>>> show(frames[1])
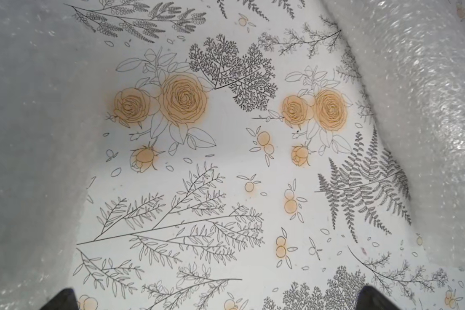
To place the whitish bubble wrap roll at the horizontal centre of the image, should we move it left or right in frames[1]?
left

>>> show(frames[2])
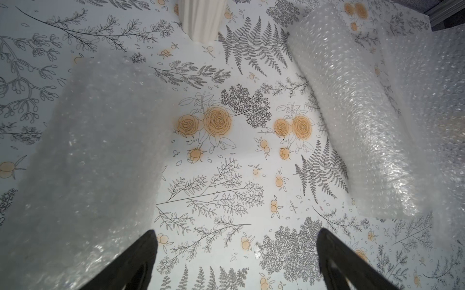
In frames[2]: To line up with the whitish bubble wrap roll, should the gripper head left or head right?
right

